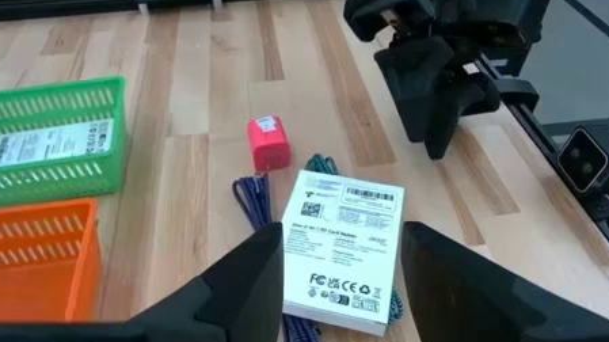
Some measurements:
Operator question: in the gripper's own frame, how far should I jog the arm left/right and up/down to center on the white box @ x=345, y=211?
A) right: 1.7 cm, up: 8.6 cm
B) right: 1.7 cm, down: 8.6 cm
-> B)
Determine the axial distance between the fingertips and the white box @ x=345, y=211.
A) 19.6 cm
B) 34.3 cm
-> A)
